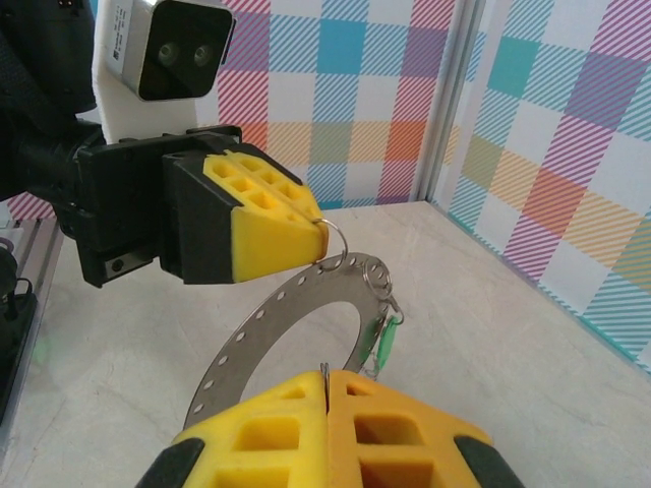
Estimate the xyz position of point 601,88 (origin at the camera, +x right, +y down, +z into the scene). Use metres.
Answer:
(0.395, -0.220, 0.557)

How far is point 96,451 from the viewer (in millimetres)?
363

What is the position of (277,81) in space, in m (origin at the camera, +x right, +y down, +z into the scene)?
(-0.076, -0.286, 0.696)

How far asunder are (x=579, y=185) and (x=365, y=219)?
362 millimetres

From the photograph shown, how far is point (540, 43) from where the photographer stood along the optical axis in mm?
635

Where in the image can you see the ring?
(290,299)

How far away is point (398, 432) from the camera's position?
71mm

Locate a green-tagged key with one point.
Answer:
[386, 344]

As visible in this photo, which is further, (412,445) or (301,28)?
(301,28)

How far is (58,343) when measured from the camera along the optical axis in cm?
46.1

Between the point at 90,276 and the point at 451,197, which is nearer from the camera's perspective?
the point at 90,276

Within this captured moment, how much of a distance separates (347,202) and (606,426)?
60.3 cm

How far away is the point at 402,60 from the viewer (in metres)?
0.759

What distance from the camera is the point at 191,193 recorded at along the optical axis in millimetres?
163

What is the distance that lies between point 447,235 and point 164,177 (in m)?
0.672

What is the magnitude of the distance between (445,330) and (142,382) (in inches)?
14.98

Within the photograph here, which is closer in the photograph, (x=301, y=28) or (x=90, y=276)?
(x=90, y=276)

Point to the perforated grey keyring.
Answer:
[267,317]

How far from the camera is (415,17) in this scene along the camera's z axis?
723 mm

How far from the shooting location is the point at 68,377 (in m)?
0.425
